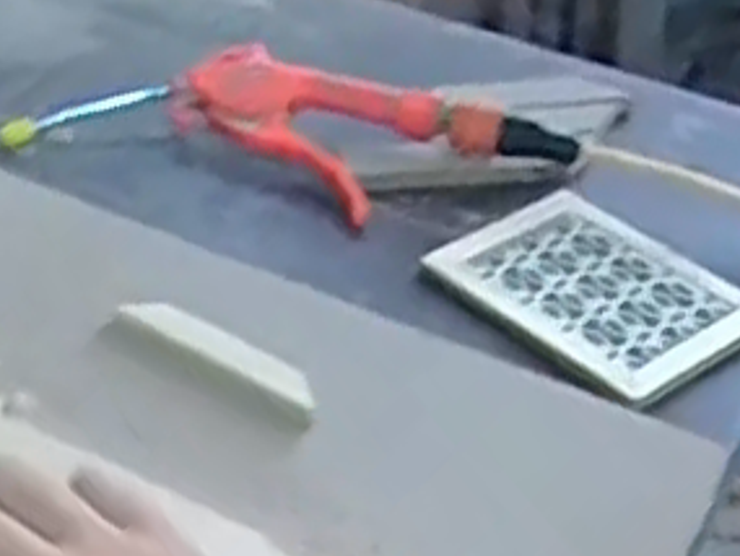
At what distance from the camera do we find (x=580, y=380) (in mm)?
667

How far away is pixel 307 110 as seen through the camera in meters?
0.782

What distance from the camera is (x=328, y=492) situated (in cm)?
58.6

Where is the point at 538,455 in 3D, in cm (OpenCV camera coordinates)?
(6.3, 6.7, 61.5)

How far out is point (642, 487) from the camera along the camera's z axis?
60.8cm

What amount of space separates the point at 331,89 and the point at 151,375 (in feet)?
0.708

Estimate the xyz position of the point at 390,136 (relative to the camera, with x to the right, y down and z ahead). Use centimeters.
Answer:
(1.0, -6.8, 78.6)

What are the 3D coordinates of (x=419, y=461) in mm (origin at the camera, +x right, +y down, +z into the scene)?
(18, 68, 601)

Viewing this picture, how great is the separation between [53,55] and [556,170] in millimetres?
268

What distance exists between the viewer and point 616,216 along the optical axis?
0.775m

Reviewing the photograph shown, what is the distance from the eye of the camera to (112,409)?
1.984 feet

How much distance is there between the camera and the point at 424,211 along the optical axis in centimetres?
76.6

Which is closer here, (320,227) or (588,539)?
(588,539)

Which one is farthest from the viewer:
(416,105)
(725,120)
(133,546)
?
(725,120)

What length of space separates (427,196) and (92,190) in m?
0.160

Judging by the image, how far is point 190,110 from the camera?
0.777 m

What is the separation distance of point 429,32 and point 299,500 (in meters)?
0.396

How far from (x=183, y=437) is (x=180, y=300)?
0.071m

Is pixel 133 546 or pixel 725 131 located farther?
pixel 725 131

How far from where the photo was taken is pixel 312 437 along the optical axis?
60.2 centimetres

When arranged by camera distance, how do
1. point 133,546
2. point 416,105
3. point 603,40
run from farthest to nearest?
1. point 603,40
2. point 416,105
3. point 133,546

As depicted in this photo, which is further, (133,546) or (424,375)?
(424,375)

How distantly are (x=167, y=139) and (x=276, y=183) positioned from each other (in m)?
0.059
